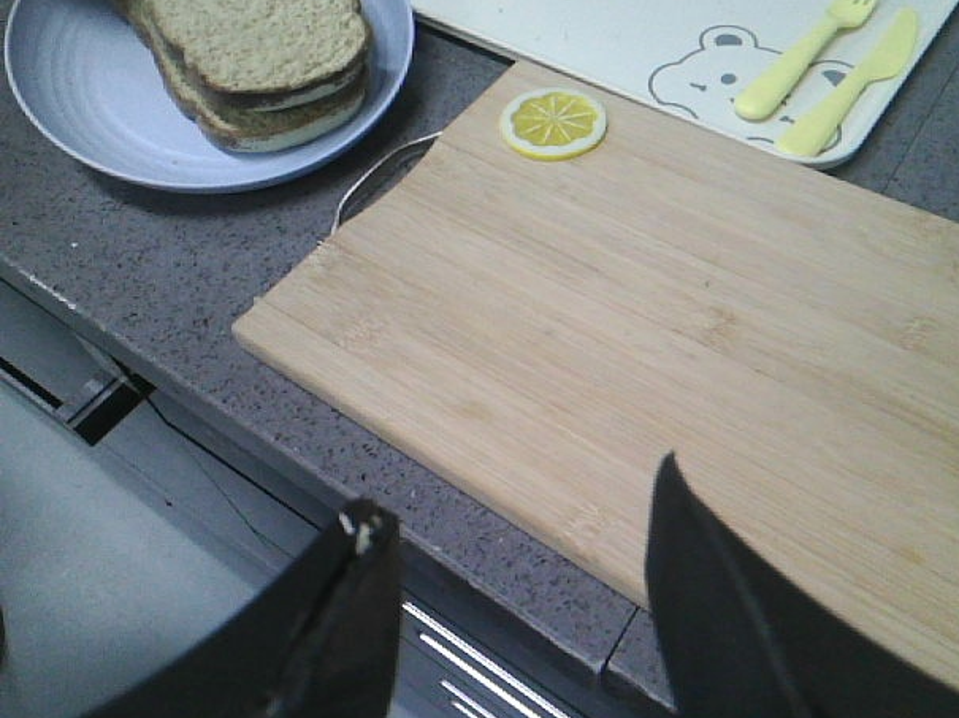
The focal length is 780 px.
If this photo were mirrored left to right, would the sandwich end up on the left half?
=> no
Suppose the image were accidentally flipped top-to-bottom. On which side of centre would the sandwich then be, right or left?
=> left
